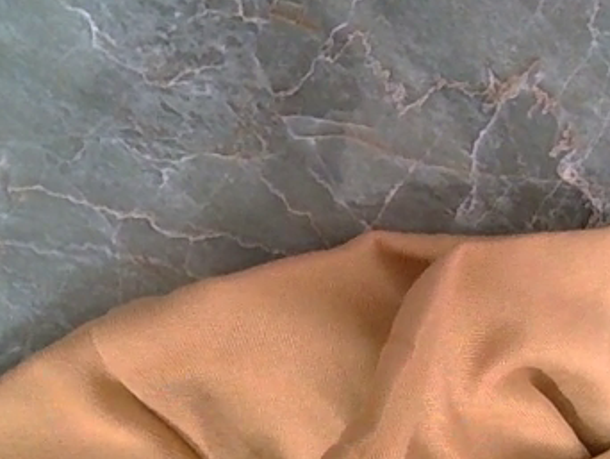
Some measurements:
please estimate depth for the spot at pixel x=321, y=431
12.4 cm.
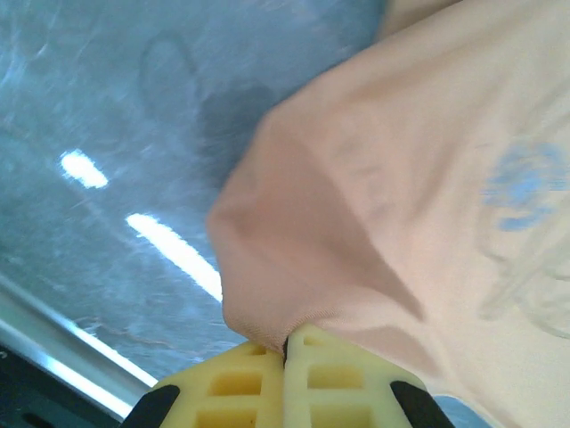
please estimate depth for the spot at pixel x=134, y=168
15.0 cm.
